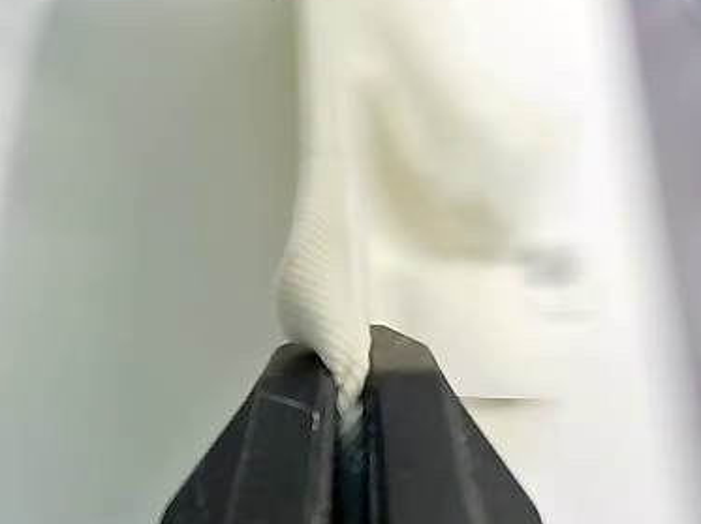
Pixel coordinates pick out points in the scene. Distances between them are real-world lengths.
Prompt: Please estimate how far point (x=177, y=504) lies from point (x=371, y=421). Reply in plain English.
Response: approx 0.023 m

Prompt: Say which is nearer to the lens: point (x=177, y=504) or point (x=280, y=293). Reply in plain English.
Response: Point (x=177, y=504) is the nearer one.

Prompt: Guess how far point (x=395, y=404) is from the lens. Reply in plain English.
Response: 0.067 m, roughly.

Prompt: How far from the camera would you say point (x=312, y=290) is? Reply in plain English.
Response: The camera is 0.079 m from point (x=312, y=290).

